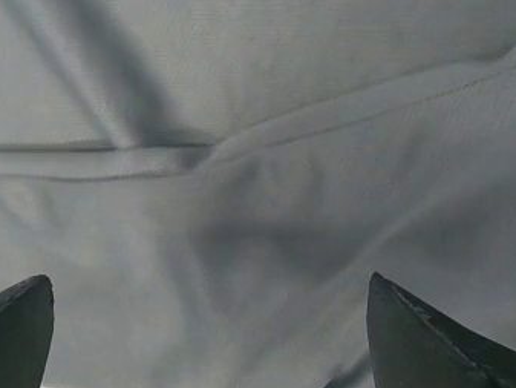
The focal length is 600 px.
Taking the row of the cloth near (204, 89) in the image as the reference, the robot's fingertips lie below it.
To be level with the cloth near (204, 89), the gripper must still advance 6.2 centimetres.
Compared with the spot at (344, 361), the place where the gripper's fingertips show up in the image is higher.
